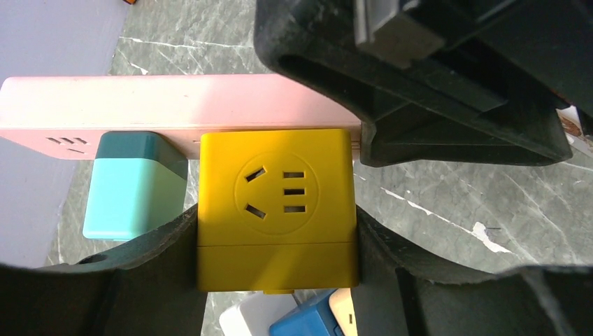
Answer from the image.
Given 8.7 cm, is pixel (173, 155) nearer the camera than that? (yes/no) No.
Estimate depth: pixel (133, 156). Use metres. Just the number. 0.121
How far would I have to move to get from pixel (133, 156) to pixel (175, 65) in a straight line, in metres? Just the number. 0.358
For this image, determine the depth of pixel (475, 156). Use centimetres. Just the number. 10.8
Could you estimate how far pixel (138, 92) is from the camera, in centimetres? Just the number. 12.4
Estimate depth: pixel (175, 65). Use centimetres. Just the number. 43.0
